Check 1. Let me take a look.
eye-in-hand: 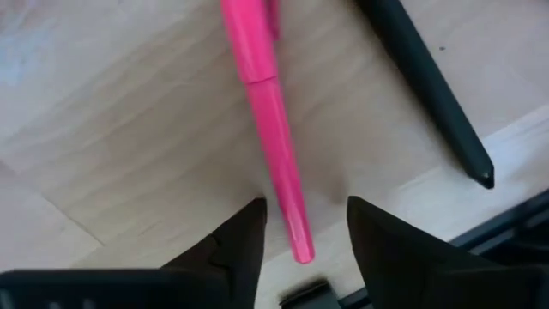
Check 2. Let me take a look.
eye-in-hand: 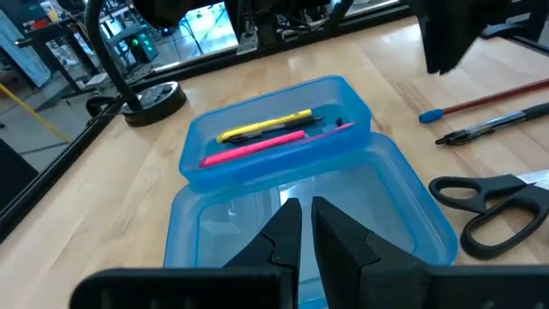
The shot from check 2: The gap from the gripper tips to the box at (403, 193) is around 16 cm.
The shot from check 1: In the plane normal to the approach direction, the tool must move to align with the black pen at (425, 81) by 4 cm right and 5 cm up.
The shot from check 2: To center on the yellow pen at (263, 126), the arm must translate left.
